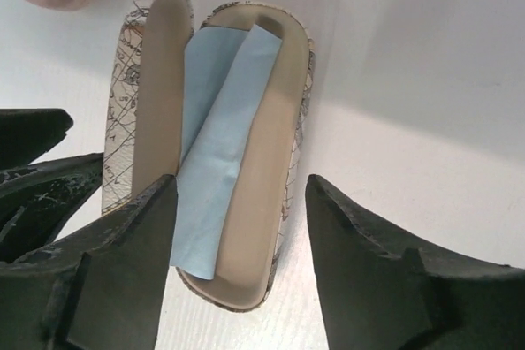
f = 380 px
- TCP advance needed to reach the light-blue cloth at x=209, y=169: 3.2 cm
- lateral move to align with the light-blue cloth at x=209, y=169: left 1.7 cm
